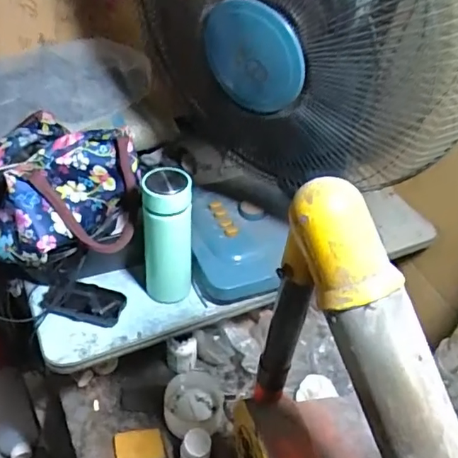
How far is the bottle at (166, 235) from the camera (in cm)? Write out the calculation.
Endpoints: (166, 167), (166, 303)
Real span: about 18.6 cm
Span in pixels = 303 - 167 = 136 px
Focal length: about 500 px
Distance from the camera = focal length * real span / span in pixels = 500 * 18.6 / 136 = 68.4 cm
